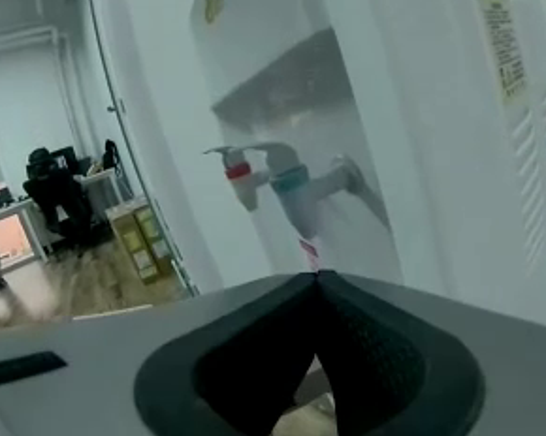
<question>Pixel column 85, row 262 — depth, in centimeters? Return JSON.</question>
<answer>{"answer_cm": 262.1}</answer>
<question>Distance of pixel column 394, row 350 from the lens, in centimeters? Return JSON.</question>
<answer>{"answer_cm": 7.3}</answer>
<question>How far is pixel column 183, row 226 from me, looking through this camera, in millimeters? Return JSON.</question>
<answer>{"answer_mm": 779}</answer>
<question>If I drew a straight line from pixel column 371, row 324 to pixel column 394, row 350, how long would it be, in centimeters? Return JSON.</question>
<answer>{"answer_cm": 1.1}</answer>
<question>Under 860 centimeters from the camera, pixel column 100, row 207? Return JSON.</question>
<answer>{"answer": true}</answer>
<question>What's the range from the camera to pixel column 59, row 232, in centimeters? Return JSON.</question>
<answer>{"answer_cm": 286.1}</answer>
